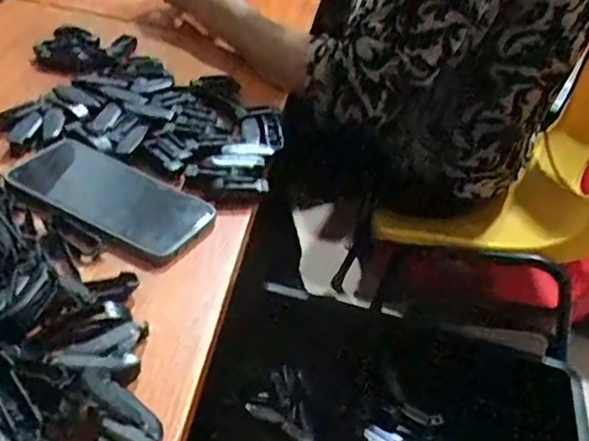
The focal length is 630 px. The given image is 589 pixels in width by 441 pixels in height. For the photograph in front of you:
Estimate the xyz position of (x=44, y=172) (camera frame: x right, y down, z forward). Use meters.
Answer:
(-0.212, -0.041, 0.548)

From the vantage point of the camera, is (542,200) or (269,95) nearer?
(269,95)

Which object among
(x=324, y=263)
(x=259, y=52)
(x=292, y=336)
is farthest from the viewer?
(x=324, y=263)

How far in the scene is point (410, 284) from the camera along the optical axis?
2.931 ft

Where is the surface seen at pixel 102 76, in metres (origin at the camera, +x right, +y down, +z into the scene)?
(-0.205, -0.154, 0.689)

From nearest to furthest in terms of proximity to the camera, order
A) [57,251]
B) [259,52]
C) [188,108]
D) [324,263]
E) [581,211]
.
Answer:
1. [57,251]
2. [188,108]
3. [259,52]
4. [581,211]
5. [324,263]

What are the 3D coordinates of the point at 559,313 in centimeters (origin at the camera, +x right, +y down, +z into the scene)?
(38.9, 13.6, 91.1)

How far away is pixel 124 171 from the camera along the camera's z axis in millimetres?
555

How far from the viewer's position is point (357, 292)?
136.1 cm

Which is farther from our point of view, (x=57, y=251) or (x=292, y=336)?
(x=292, y=336)

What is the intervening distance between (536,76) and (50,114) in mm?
569

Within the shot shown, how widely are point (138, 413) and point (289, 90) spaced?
1.508 ft

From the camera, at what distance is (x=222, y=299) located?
0.473m

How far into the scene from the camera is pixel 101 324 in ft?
1.389

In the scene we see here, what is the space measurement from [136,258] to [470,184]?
1.749ft

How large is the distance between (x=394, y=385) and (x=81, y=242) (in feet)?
1.733

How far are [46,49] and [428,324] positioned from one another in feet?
1.971

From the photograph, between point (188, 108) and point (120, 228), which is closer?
point (120, 228)

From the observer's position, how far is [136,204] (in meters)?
0.524

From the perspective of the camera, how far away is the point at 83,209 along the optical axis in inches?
20.26

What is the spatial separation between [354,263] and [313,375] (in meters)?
0.515

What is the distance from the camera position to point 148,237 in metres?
0.497

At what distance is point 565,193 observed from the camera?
3.260 ft
